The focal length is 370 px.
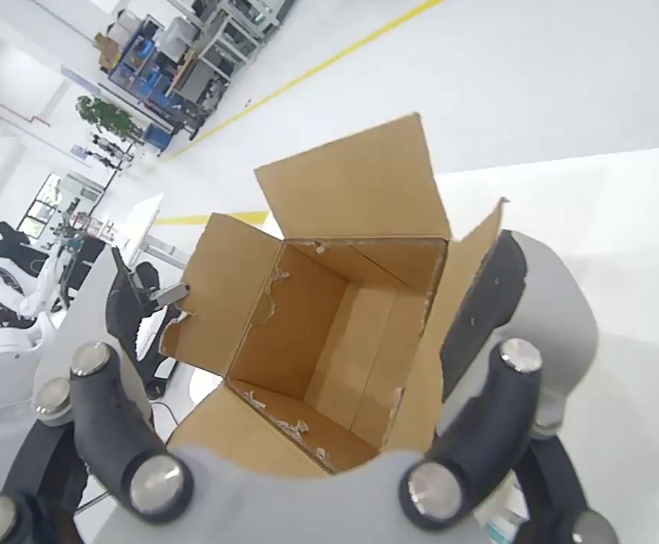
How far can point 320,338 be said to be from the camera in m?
0.640

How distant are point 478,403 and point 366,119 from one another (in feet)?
7.174

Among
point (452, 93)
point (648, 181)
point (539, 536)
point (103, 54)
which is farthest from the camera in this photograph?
point (103, 54)

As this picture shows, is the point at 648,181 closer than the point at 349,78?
Yes

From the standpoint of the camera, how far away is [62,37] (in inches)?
171.57

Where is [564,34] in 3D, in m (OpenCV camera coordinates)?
(0.871, -0.873, 1.278)

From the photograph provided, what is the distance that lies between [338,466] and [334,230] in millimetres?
269

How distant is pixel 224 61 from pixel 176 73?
708 millimetres

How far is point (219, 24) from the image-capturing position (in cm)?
447.6

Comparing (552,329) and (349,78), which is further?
(349,78)

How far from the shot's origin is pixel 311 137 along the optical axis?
8.223ft

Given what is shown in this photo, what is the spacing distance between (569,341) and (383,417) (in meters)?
0.474

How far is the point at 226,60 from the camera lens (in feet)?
16.123

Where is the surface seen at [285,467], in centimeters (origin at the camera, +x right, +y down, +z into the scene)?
(-4.4, 18.5, 36.1)

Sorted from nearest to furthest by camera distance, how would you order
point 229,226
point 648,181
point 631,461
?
1. point 631,461
2. point 648,181
3. point 229,226

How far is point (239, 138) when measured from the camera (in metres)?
3.712

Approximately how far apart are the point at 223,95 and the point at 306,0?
1819 millimetres

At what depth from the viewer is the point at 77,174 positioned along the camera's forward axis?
19.392 feet

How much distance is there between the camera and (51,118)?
17.997 feet

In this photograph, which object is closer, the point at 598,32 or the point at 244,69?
the point at 598,32

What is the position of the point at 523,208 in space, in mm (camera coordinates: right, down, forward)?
(249, -82, 481)

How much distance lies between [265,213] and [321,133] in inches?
26.58

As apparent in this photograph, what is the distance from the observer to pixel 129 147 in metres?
5.734
